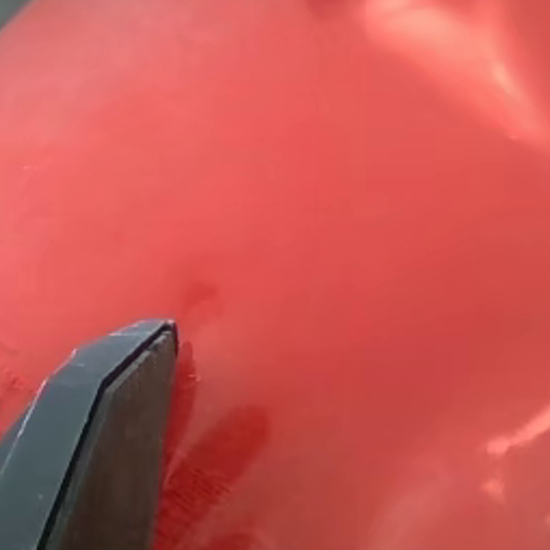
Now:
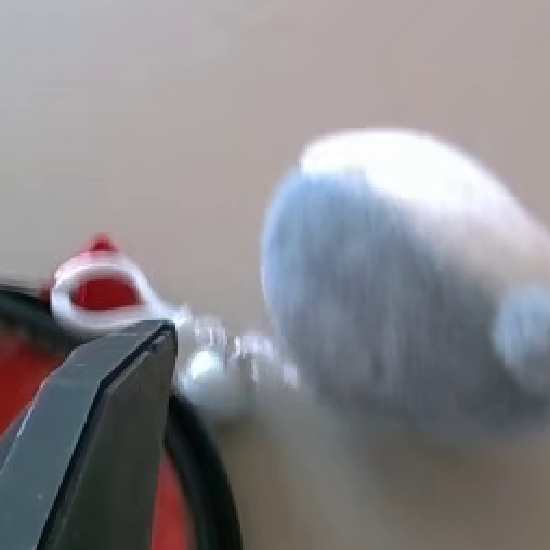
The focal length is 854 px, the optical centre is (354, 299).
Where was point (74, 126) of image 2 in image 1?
out of view
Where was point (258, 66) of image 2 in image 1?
out of view
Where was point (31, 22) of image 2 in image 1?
out of view
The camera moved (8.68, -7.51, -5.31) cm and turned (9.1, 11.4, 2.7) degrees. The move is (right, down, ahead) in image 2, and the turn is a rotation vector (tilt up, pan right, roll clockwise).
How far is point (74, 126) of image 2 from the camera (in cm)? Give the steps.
Same point in image 1: out of view, so can't triangulate
Estimated depth: about 28.3 cm
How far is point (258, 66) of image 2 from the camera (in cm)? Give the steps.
Same point in image 1: out of view, so can't triangulate
Estimated depth: about 30.3 cm
